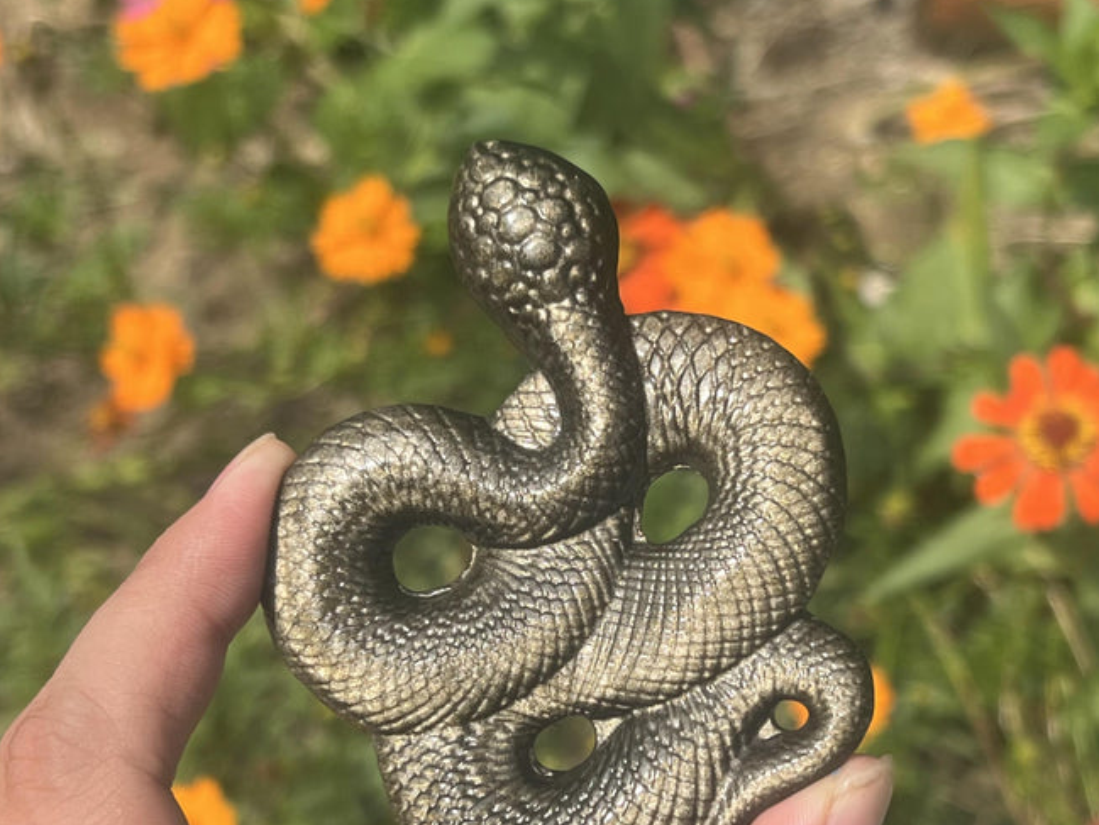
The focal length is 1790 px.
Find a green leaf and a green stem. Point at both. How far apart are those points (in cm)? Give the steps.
Green leaf: pixel (949, 551), depth ≈ 47.7 cm
Green stem: pixel (972, 248), depth ≈ 47.7 cm
Difference across the image ≈ 8.1 cm
Depth difference = 47.7 − 47.7 = 0.0 cm
Total distance = √(difference across the image² + depth difference²) = √(8.1² + 0.0²) = 8.1 cm
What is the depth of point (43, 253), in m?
0.651
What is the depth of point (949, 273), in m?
0.497
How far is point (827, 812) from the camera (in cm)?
36.6
